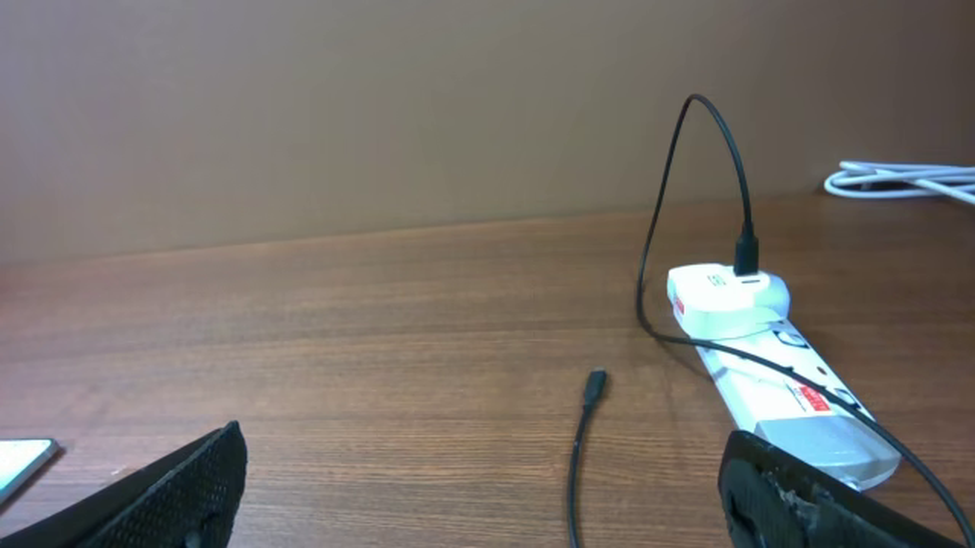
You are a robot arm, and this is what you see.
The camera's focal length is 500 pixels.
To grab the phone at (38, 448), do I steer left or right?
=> Left.
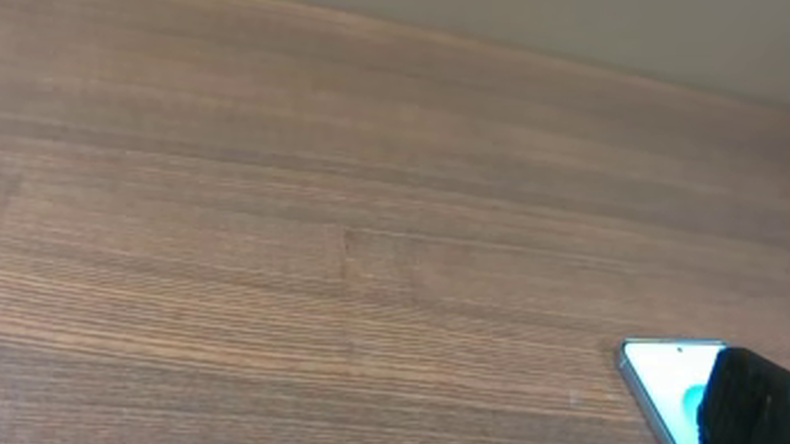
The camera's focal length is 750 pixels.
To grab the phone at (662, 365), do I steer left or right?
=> Right.
